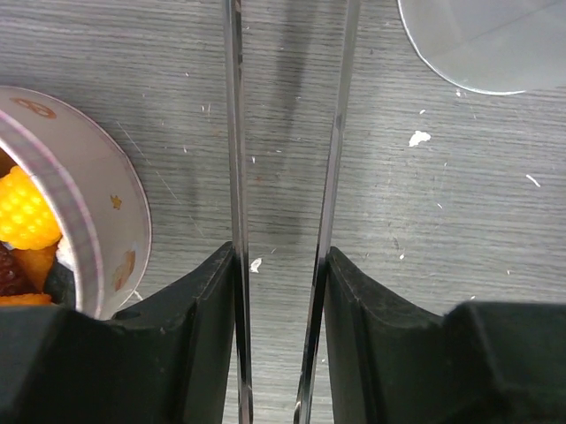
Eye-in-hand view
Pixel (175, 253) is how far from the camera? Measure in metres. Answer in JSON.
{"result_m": 0.189}

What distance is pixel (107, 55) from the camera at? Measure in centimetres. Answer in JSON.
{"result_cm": 16.2}

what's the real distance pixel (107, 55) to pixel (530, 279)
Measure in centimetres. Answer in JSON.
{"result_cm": 24.9}

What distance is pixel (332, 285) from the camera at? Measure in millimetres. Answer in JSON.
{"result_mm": 112}

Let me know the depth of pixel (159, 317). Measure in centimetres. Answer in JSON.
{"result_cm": 7.3}

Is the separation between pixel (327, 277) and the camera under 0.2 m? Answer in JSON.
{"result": true}

